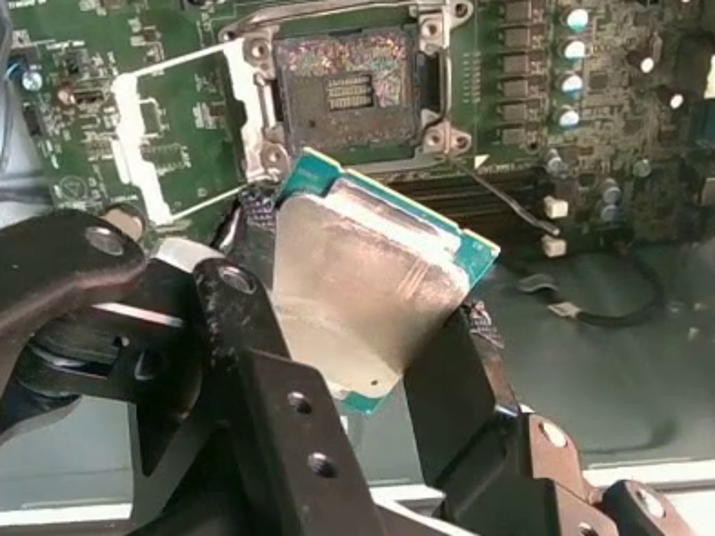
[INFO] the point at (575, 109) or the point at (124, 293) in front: The point at (124, 293)
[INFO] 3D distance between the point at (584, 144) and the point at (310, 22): 13.2 centimetres
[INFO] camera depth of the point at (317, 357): 15.5 centimetres
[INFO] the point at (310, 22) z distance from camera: 29.9 centimetres
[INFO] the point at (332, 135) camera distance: 32.1 centimetres
